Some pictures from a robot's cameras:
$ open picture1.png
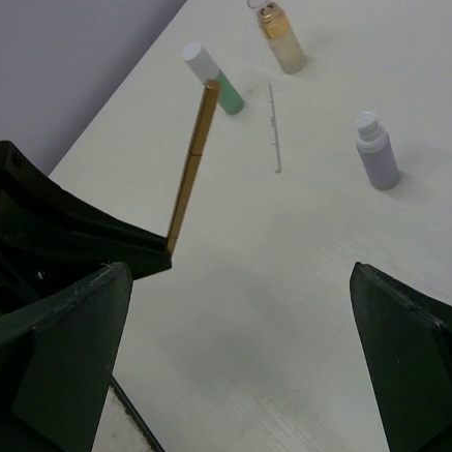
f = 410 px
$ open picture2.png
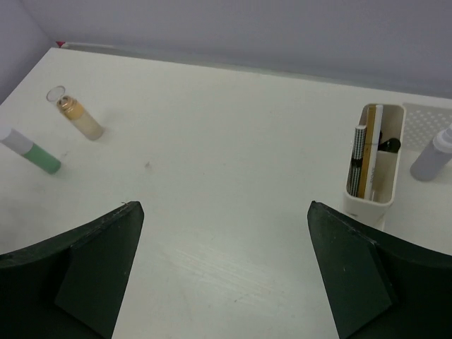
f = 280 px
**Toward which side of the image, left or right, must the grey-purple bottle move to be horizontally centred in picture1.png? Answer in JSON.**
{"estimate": "left"}

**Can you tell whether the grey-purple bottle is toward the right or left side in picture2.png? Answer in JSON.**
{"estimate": "right"}

